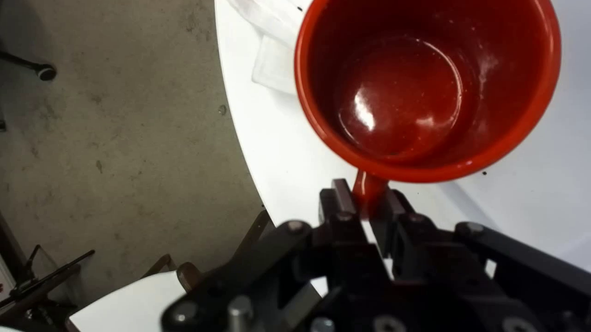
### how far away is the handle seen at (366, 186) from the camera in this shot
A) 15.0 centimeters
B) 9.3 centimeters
A) 15.0 centimeters

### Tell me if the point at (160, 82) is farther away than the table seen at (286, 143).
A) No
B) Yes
B) Yes

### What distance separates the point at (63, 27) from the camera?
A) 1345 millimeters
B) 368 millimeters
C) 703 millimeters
A) 1345 millimeters

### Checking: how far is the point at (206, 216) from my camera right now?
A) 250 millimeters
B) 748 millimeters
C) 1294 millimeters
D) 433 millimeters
C) 1294 millimeters

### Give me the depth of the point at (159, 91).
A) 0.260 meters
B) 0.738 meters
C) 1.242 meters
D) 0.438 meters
C) 1.242 meters

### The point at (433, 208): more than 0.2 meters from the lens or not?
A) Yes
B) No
A) Yes

